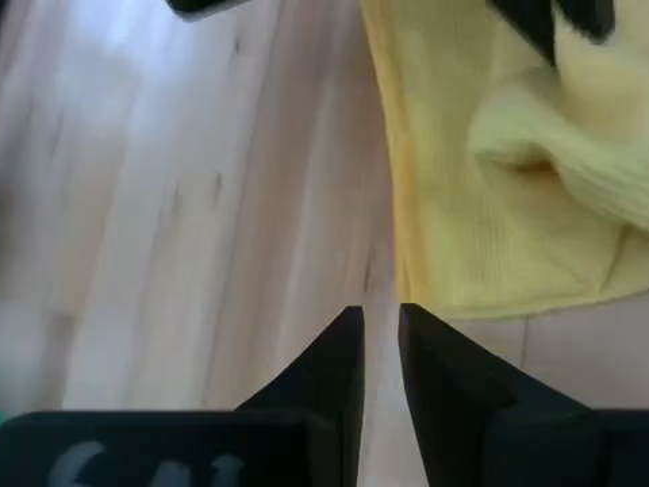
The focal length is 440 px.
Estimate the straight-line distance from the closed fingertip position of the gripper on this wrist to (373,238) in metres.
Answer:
0.06

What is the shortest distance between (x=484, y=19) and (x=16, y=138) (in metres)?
0.33

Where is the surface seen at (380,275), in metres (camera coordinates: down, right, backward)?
(0.011, 0.020, -0.155)

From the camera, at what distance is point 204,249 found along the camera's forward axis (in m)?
0.20

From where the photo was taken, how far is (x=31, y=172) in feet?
1.00

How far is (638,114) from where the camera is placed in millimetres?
107

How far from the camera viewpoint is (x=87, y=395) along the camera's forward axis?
224 mm

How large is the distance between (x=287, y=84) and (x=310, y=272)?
88mm

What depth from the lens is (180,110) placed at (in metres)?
0.23

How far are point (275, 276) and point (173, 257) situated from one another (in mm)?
63

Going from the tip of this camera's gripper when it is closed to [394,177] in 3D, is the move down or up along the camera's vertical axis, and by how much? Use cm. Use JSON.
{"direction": "up", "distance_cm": 4.3}

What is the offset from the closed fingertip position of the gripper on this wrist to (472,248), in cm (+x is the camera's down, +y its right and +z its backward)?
(-1.9, 3.3, -2.6)

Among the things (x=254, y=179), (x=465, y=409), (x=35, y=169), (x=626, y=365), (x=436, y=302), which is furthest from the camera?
(x=35, y=169)

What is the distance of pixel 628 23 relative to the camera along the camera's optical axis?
0.12m

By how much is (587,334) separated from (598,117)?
2.32 inches

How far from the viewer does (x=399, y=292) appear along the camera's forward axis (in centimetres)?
14.9

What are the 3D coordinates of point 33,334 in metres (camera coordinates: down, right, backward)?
(0.054, -0.172, -0.261)

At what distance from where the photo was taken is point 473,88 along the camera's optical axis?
0.15m

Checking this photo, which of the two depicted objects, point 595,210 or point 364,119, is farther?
point 364,119

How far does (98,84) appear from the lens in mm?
285

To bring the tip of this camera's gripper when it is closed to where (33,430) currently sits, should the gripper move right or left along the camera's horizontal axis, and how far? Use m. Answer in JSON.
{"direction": "left", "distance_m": 0.037}

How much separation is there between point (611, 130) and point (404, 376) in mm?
82

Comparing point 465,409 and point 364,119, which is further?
point 364,119

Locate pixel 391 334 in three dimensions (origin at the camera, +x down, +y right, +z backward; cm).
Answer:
(3.1, 2.3, -14.8)

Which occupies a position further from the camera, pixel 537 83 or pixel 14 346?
pixel 14 346

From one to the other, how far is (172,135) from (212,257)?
7.8 centimetres

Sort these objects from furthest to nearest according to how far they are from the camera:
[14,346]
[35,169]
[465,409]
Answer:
[35,169] > [14,346] > [465,409]
